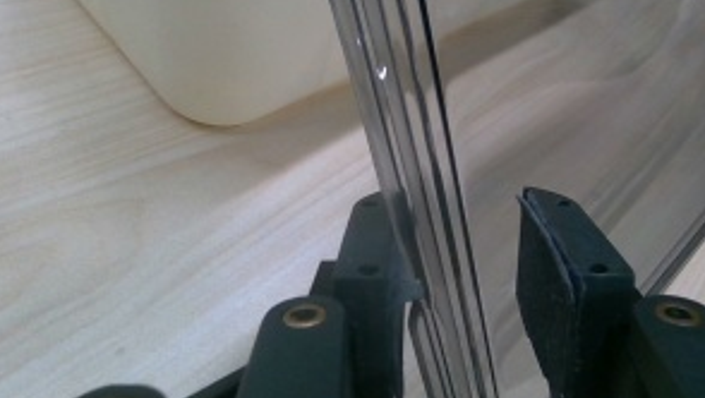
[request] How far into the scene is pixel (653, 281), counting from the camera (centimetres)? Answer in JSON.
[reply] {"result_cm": 22.0}
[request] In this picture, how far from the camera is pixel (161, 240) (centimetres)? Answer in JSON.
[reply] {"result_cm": 18.8}
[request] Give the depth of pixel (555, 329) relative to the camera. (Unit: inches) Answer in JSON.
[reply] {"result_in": 3.1}
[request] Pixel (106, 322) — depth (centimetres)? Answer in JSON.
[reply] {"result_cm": 17.1}
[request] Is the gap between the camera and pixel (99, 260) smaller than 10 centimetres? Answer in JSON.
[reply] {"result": false}
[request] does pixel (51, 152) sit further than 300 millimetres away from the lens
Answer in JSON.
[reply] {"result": false}
